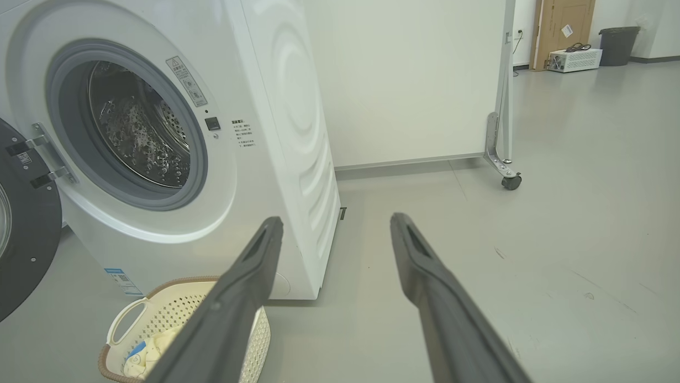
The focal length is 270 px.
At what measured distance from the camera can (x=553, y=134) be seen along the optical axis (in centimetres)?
129.9

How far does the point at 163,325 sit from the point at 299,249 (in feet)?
1.208

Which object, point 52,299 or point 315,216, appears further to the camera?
point 52,299

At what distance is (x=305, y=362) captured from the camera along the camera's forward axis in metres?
0.570

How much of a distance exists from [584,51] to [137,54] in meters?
3.123

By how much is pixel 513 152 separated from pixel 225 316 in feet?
4.599

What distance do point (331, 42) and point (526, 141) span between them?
1.005 meters

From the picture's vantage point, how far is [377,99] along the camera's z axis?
103.2cm

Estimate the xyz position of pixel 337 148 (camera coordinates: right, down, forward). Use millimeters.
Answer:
(-12, -180, 1150)

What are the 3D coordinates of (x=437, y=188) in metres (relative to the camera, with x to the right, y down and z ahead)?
(0.373, -0.013, 1.064)

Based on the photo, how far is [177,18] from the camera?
1.228 ft

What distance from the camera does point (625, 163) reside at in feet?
3.233

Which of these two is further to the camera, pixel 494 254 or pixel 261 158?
pixel 494 254

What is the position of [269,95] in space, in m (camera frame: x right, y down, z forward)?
(-0.121, -0.164, 0.468)

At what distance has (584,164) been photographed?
3.354ft

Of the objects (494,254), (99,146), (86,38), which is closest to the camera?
(86,38)

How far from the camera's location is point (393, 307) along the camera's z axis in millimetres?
650

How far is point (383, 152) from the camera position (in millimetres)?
1141

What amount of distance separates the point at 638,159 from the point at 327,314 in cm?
126.1

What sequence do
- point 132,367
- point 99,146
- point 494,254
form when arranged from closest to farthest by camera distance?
point 132,367 → point 99,146 → point 494,254

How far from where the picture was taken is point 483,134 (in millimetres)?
1062

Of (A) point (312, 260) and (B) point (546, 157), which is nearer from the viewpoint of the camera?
(A) point (312, 260)

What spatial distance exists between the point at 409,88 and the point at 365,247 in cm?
59.3
